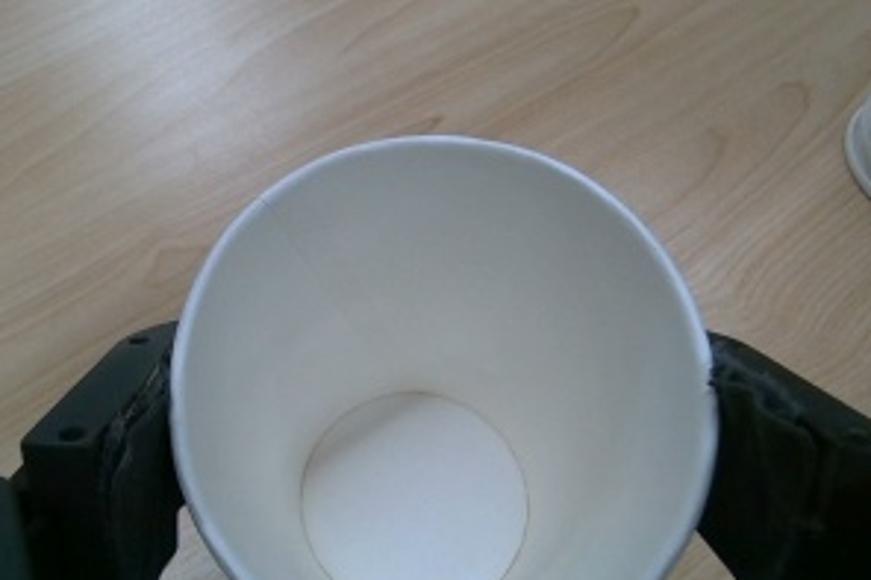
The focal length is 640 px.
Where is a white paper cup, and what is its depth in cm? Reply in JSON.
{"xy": [442, 398], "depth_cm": 15.3}
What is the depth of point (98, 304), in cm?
18.3
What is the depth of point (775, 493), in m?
0.07
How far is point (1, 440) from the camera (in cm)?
16.5
